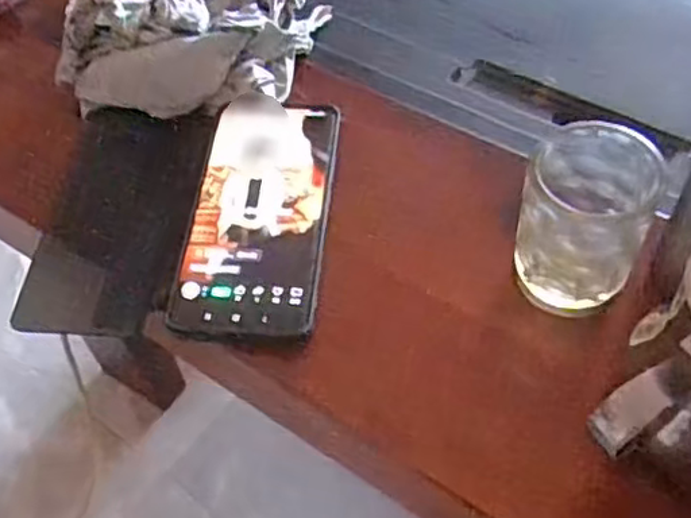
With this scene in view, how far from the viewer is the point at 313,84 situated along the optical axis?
0.503 metres

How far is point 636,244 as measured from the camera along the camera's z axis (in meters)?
0.373

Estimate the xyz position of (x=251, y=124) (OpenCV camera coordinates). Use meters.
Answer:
(-0.056, -0.080, 0.467)

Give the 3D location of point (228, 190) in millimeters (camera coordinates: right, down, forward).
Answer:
(-66, -38, 441)

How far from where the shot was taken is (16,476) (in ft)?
3.511

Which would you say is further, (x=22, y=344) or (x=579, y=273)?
(x=22, y=344)

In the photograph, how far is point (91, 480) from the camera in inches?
41.63

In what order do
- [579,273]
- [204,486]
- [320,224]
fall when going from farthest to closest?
1. [204,486]
2. [320,224]
3. [579,273]

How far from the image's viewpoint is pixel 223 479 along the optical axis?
41.63 inches

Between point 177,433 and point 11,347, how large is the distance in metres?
0.296

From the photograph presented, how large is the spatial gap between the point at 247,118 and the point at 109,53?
0.096m

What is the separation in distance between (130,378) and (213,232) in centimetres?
76.4

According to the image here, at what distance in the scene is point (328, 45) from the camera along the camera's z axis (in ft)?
1.743

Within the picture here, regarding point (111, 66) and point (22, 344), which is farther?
point (22, 344)

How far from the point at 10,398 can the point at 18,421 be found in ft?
0.129

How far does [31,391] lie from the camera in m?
1.131

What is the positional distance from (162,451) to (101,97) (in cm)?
70.1

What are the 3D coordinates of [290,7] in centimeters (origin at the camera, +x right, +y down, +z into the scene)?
(-3.6, -16.4, 51.2)

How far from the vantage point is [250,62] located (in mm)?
480

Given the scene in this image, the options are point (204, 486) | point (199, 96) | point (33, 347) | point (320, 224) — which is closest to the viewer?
point (320, 224)

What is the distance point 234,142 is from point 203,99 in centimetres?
3.8

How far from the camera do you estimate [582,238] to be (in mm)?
373

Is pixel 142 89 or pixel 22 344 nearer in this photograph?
pixel 142 89
